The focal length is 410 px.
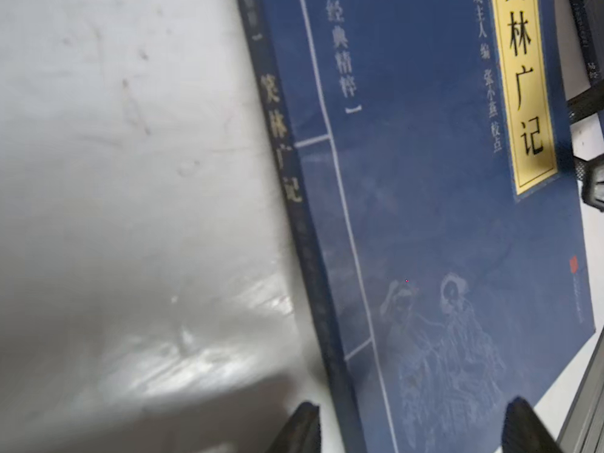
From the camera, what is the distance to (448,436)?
12.8cm

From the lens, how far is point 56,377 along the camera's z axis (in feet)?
0.26

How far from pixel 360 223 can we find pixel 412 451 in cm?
6.7

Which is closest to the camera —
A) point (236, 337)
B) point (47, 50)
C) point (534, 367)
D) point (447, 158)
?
point (47, 50)

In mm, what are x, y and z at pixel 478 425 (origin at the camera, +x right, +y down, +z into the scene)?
(60, 64, 136)

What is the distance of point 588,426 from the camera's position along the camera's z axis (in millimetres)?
274

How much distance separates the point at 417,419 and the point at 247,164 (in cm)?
8.4

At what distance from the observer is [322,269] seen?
0.325 feet

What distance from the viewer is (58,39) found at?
71 mm

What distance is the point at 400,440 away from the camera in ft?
0.39

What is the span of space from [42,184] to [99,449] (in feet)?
0.14

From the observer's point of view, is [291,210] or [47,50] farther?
[291,210]

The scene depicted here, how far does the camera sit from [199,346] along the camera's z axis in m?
0.09

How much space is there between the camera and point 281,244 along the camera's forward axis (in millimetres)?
100

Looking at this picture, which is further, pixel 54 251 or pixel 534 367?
pixel 534 367

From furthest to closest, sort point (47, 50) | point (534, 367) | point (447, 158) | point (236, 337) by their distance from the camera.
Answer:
point (534, 367)
point (447, 158)
point (236, 337)
point (47, 50)

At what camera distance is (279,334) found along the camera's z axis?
0.10m

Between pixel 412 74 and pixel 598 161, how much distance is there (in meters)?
0.08

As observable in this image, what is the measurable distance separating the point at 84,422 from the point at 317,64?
7.3cm

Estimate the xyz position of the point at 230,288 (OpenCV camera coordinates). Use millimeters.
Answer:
(-13, 12, 94)

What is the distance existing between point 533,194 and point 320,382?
0.341 feet

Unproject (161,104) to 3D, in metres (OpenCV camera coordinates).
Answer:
(-0.024, -0.021, 0.081)
